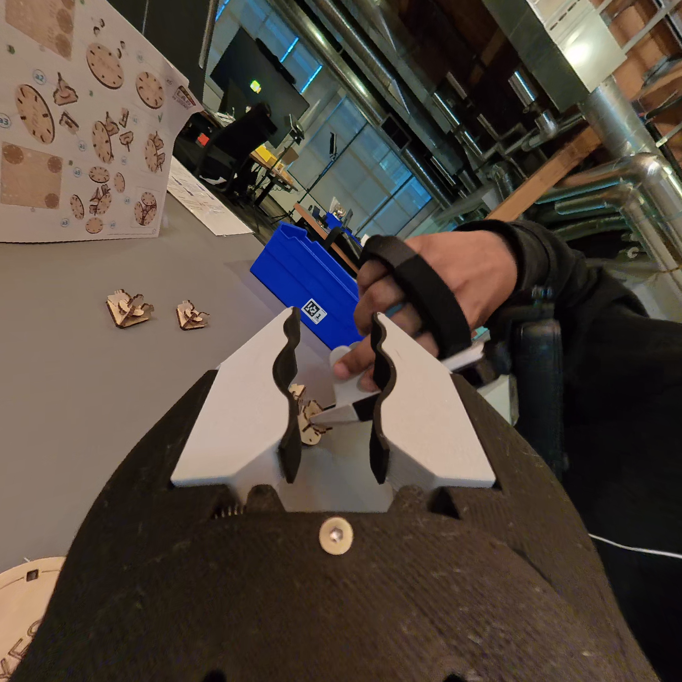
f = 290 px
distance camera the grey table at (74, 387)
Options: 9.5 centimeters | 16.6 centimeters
16.6 centimeters
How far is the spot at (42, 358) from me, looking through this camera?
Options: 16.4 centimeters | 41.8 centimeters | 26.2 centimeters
16.4 centimeters
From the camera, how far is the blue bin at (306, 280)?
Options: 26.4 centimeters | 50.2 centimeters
50.2 centimeters
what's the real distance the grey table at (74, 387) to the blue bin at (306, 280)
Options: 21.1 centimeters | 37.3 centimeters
37.3 centimeters
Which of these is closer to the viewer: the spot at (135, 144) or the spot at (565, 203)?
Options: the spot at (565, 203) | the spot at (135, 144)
the spot at (135, 144)
